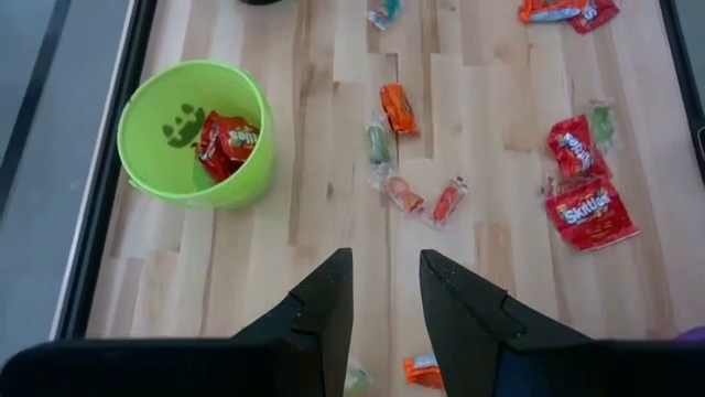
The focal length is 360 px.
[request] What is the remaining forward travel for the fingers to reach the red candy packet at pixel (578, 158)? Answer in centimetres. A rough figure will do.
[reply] approx. 32 centimetres
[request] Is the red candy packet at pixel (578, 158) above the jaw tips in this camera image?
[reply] yes
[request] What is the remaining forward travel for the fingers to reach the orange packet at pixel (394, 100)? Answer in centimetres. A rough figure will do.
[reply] approx. 37 centimetres
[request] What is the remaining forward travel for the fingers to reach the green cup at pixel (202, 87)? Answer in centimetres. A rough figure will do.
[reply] approx. 31 centimetres
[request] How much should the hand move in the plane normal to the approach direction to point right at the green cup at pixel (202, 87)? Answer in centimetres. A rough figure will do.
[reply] 18 centimetres left, 4 centimetres up
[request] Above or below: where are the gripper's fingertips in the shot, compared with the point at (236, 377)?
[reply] above
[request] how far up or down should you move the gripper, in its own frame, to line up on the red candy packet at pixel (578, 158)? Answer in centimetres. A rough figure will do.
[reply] 4 centimetres down
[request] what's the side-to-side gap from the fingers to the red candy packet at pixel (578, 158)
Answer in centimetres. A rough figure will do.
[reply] 25 centimetres right
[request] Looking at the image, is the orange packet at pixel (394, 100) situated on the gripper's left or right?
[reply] right
